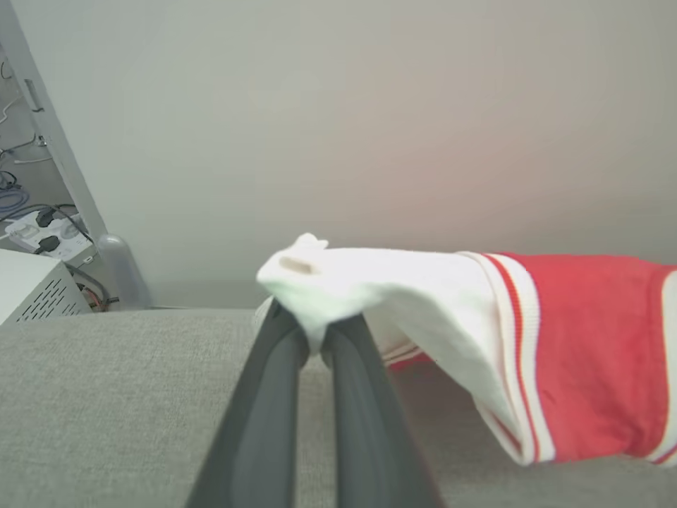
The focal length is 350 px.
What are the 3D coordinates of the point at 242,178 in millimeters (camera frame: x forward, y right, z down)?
(391, -112, -89)

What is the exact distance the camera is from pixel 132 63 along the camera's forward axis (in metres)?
0.298

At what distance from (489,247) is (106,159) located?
1.607ft

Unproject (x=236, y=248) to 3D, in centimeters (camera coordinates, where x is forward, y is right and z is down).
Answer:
(46.5, -14.1, -0.9)

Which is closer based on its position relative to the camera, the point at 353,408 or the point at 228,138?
the point at 353,408

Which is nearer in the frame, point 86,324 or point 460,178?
point 86,324

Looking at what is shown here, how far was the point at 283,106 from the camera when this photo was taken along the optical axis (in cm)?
33.7

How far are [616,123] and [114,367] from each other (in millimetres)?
507

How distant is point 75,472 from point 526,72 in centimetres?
45.2

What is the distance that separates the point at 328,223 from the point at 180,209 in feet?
0.624

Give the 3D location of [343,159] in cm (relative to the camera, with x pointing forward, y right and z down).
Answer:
(38.2, 0.5, -10.5)

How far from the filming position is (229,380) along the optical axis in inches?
8.51

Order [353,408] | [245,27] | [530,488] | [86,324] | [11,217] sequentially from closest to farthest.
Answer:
[353,408]
[530,488]
[86,324]
[245,27]
[11,217]

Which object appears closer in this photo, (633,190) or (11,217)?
(633,190)

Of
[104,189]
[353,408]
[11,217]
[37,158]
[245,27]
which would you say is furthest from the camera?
[37,158]

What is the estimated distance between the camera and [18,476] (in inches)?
6.09

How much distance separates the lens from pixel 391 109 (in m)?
0.347

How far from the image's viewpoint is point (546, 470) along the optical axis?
0.654 ft

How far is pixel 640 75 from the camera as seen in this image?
33.9 centimetres

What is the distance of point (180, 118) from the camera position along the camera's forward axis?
0.338 metres

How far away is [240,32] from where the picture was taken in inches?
11.36

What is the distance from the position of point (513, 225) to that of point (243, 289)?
38.3 cm

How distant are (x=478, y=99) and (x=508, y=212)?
158 millimetres
